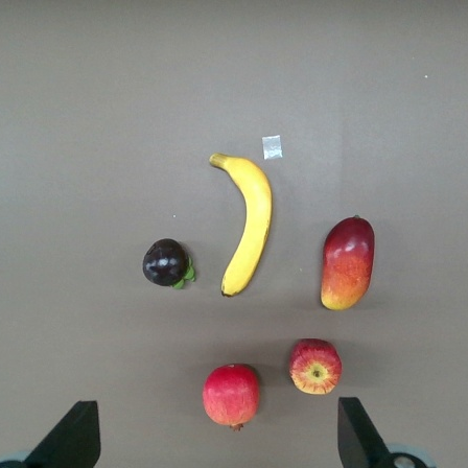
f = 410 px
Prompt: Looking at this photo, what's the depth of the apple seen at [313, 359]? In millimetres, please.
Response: ~500 millimetres

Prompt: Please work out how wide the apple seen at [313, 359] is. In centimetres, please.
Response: ~6.3 centimetres

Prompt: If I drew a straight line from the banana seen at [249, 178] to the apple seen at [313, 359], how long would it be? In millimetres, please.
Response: ~241 millimetres

